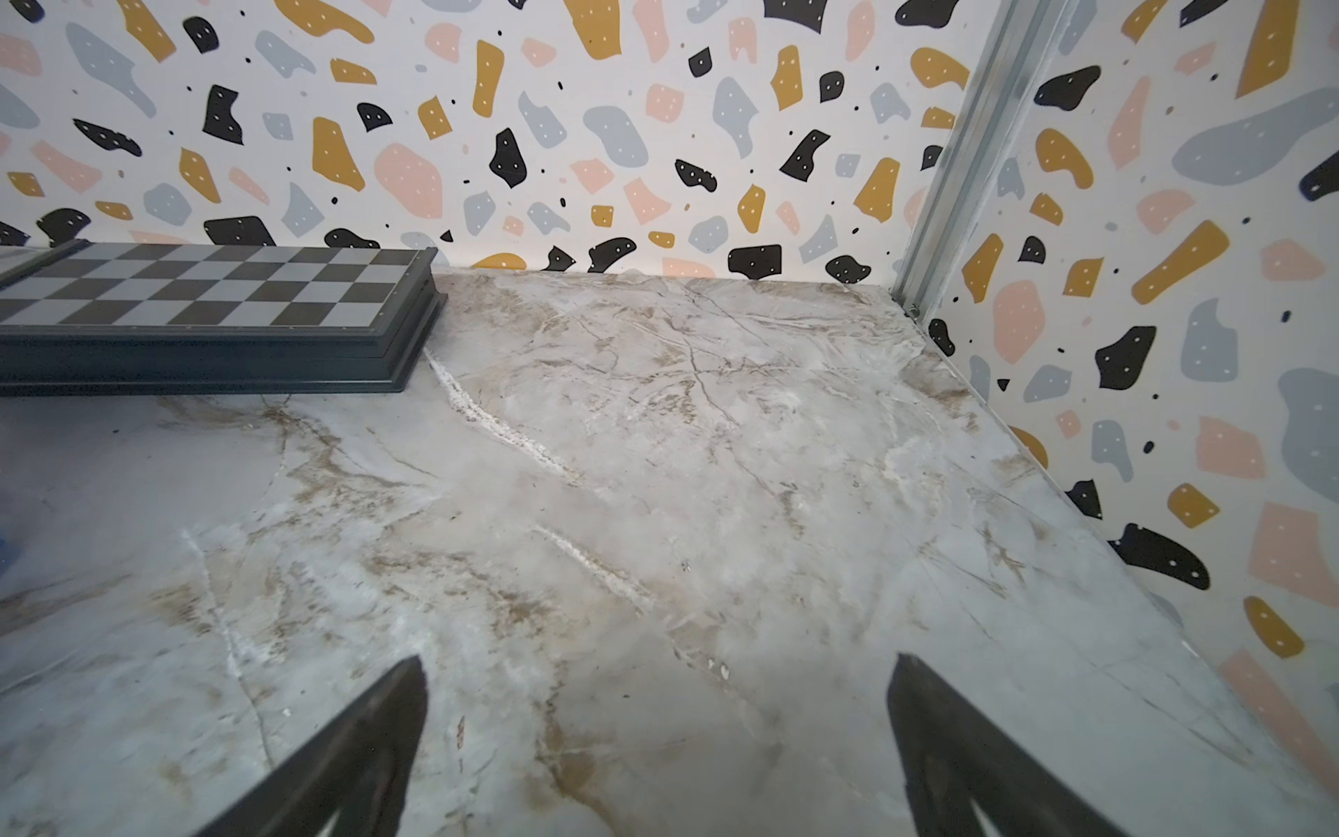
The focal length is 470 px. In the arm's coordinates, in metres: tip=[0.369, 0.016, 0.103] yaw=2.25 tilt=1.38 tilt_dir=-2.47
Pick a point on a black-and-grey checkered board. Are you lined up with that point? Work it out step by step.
Black-and-grey checkered board: pixel (234, 286)
Where the gripper would land if lowered straight down: (635, 824)
Error right in the picture ≈ -0.272 m
Error up in the picture ≈ 0.246 m
Picture right, in the arm's axes = (cos(yaw), sin(yaw)) = (cos(2.25), sin(2.25)) = (-0.628, 0.778)
Picture up, in the arm's axes = (-sin(yaw), cos(yaw)) = (-0.778, -0.628)
Move = error right * picture right + error up * picture up = -0.272 * (-0.628, 0.778) + 0.246 * (-0.778, -0.628) = (-0.021, -0.366) m
Target = tip + move = (0.369, 0.016) + (-0.021, -0.366) = (0.348, -0.350) m
Length of the move = sqrt((-0.021)^2 + (-0.366)^2) = 0.367 m
Lined up (within 0.02 m)? 0.367 >= 0.02, so no
